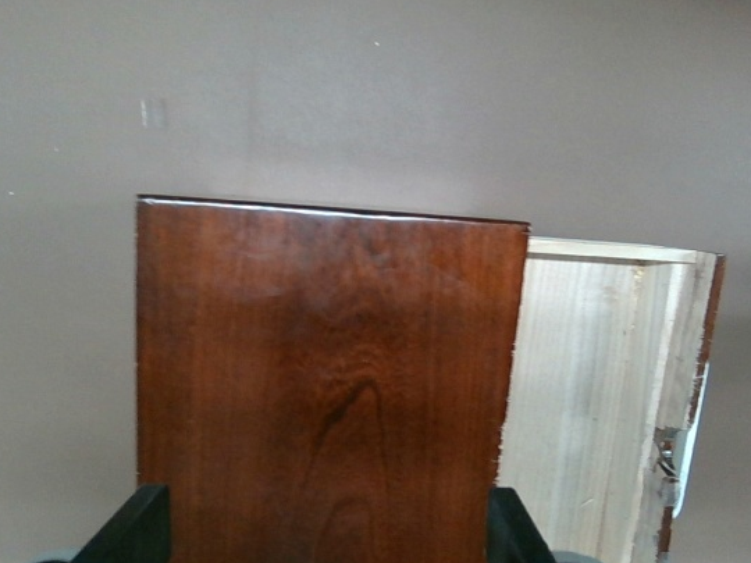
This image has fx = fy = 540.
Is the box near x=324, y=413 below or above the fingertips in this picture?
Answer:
above
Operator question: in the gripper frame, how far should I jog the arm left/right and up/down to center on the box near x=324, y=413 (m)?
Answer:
left 0.016, down 0.037
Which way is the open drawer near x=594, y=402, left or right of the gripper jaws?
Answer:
right
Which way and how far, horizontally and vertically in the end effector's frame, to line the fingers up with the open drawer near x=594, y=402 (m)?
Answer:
right 0.217, down 0.061
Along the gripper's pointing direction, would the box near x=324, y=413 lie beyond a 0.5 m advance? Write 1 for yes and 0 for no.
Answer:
0
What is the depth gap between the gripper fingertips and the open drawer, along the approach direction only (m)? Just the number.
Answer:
0.312
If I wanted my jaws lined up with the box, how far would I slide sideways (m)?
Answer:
left 0.016
